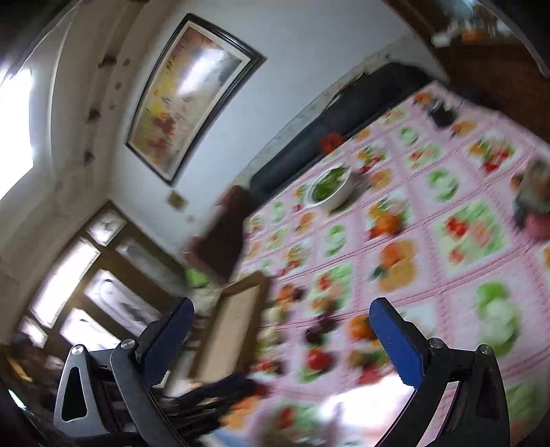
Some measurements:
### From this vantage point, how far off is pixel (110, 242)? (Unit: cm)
259.5 cm

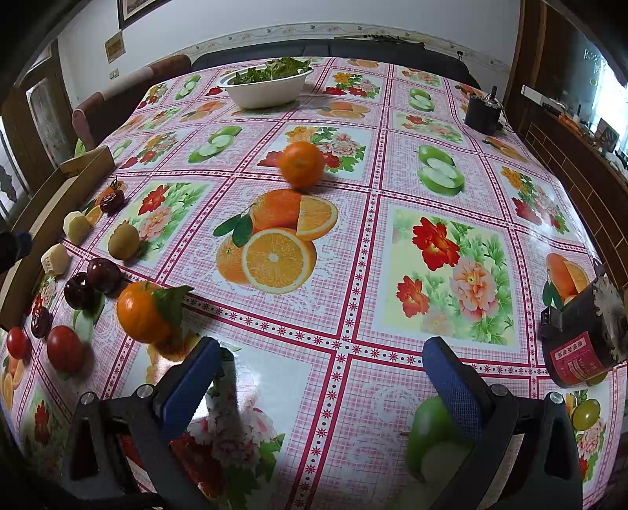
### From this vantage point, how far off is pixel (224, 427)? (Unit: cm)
8.9 cm

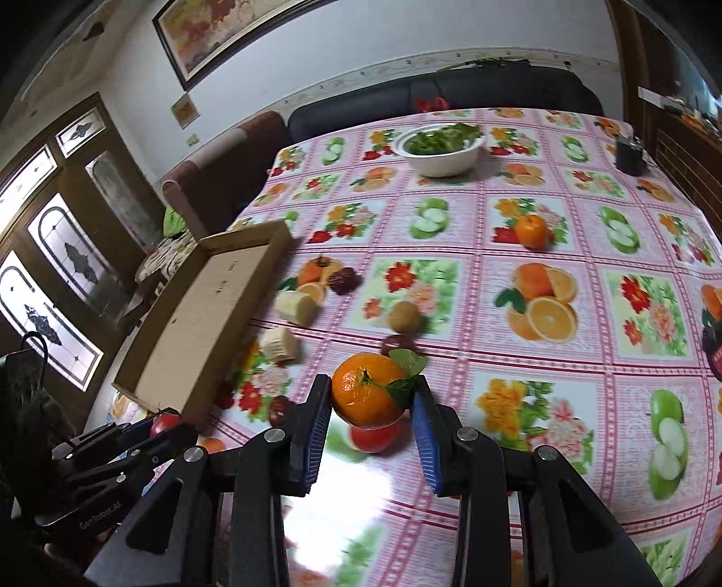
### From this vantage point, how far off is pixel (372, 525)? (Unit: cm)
14.2 cm

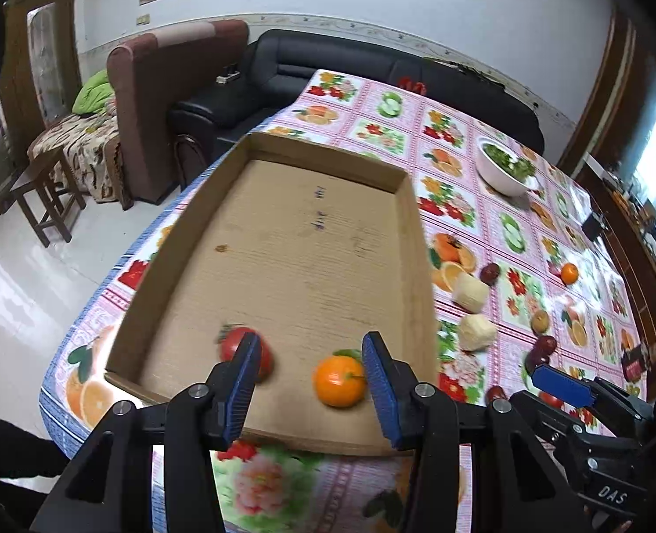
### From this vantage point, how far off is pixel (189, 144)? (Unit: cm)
112.0 cm

